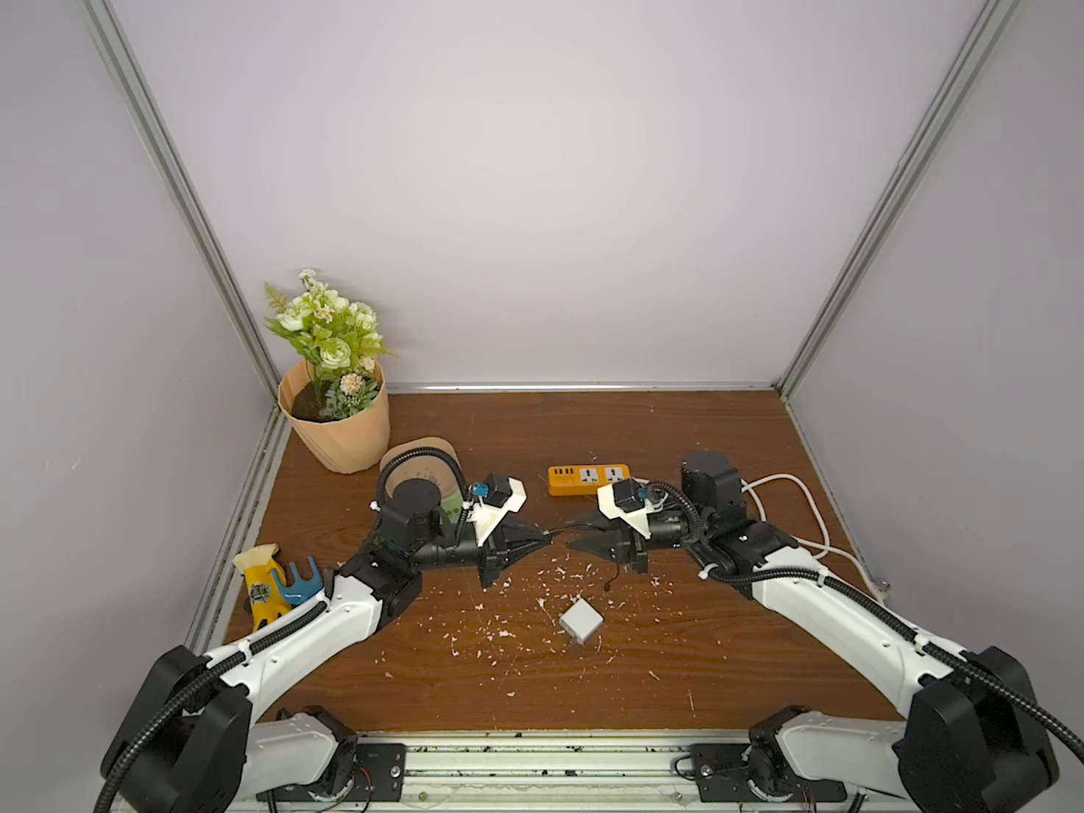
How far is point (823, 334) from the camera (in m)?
1.105
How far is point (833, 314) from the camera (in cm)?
106.7
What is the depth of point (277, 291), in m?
0.996
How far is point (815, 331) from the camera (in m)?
1.111
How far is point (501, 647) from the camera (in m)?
0.864
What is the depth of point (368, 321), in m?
0.955
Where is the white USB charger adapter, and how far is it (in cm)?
(581, 621), 86.6 cm
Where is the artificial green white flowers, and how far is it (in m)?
(341, 342), 0.927 m
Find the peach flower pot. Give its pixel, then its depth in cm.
(358, 444), 98.8 cm
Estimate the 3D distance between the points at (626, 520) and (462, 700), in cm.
41.1
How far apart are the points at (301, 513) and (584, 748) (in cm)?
65.3
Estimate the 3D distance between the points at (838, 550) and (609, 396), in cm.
54.0
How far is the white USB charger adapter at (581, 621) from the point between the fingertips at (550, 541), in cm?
22.2
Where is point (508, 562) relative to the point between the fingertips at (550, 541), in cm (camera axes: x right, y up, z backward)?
-5.8, -2.5, 1.6
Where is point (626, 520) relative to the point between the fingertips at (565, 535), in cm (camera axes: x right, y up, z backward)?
6.4, 3.3, 7.9
